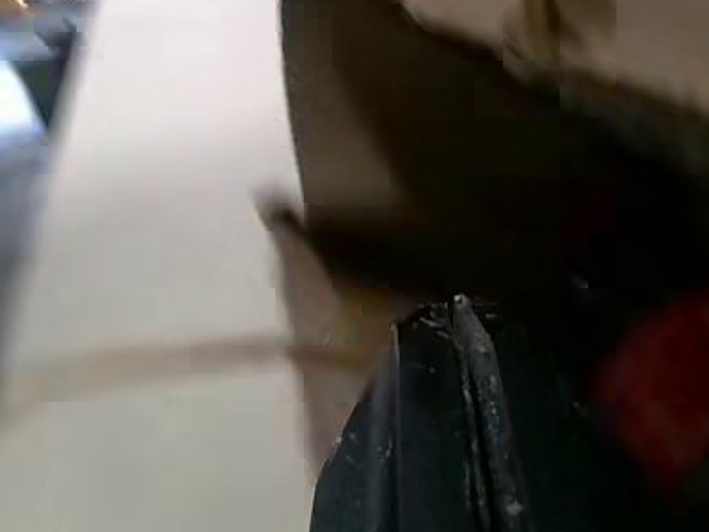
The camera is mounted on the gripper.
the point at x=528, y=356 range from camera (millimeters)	76
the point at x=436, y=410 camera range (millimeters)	69
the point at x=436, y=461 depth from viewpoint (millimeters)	64
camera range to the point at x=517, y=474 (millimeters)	61
